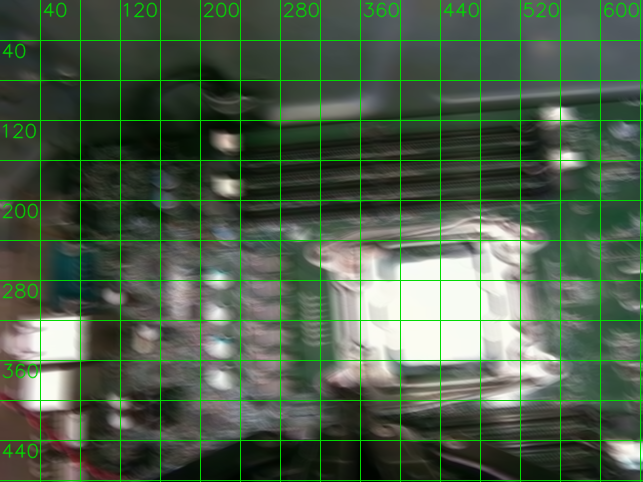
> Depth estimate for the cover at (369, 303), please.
Around 16.8 cm.
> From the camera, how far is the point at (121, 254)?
Around 17.9 cm.
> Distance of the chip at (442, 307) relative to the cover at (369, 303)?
Around 3.0 cm.
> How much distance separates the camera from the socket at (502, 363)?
Around 16.2 cm.
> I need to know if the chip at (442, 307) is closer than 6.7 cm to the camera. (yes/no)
No.
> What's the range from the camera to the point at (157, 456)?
Around 16.5 cm.
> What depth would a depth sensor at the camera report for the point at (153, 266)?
Around 17.9 cm.
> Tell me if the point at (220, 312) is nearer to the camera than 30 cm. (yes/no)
Yes.
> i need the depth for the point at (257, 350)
Around 17.0 cm.
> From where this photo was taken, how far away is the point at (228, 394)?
Around 16.9 cm.
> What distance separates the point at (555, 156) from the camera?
Around 16.5 cm.
